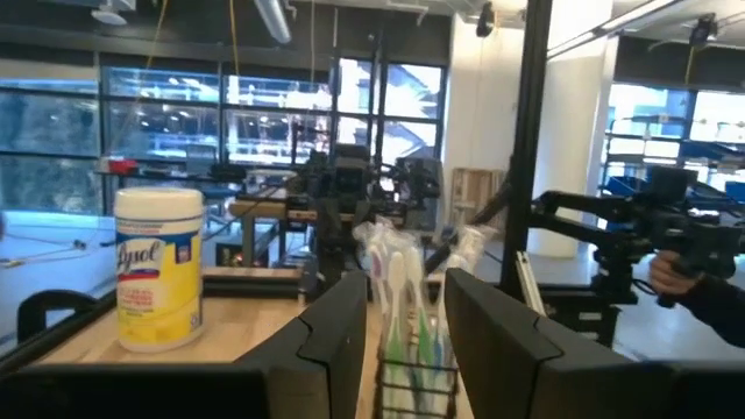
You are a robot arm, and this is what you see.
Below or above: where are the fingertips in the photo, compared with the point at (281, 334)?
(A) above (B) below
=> A
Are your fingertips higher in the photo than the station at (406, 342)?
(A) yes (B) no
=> A
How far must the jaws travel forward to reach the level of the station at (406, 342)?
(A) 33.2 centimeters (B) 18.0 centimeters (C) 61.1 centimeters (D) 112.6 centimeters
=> B
